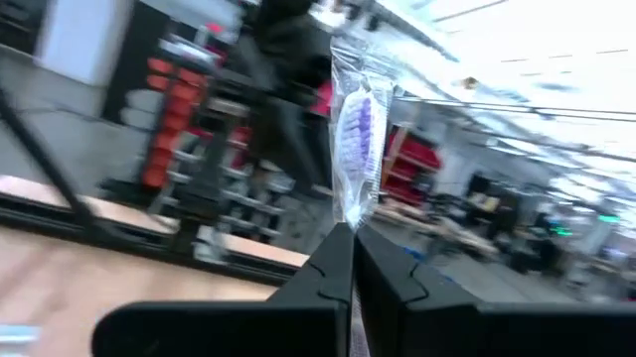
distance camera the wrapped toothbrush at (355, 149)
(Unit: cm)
12.4 cm.

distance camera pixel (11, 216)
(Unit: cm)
49.3 cm.

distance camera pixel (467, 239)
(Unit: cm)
271.6 cm.

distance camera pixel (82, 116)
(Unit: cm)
343.4 cm.

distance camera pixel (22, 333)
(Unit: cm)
34.2 cm.

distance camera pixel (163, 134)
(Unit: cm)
233.1 cm.

